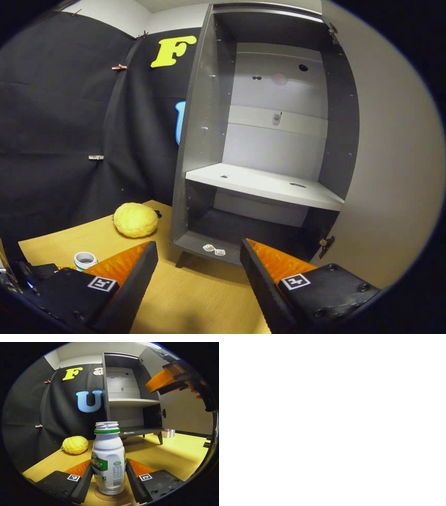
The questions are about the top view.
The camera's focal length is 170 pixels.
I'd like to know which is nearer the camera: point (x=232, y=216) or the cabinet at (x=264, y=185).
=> The cabinet at (x=264, y=185).
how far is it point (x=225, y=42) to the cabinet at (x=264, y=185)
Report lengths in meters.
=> 0.514m.
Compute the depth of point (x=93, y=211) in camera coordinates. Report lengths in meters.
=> 0.788m.
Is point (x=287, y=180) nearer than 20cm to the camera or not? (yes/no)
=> No.
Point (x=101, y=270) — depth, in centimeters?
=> 6.8cm.
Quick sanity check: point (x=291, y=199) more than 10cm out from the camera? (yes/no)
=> Yes.
